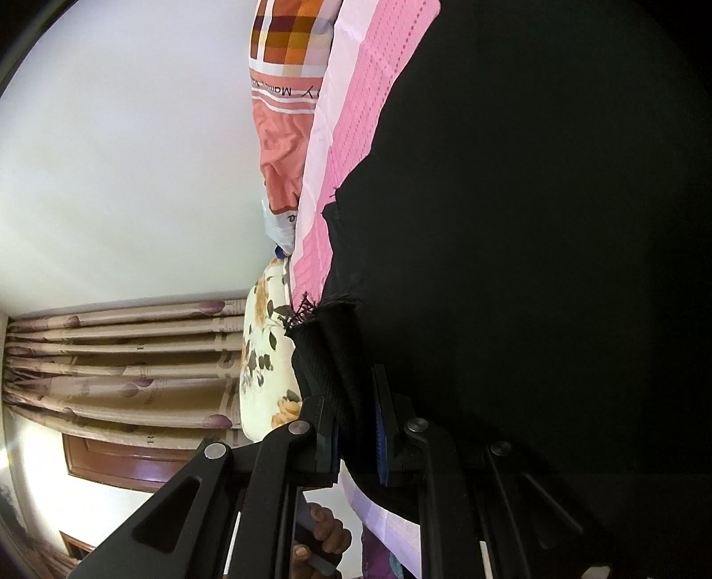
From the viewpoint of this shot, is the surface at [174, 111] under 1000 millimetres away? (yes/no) Yes
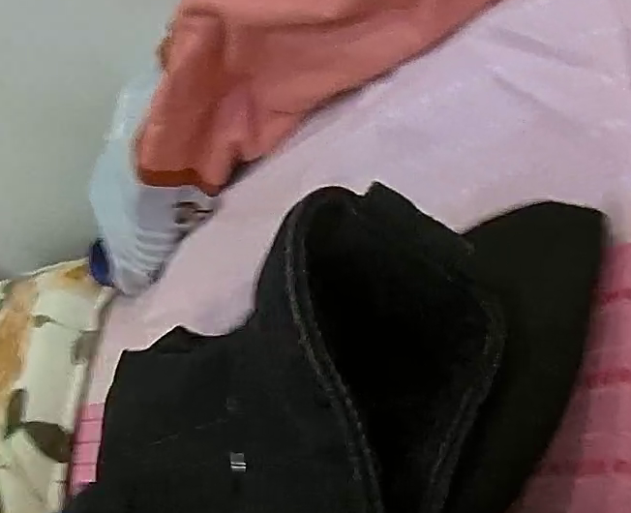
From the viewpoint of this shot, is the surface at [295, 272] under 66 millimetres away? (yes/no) No
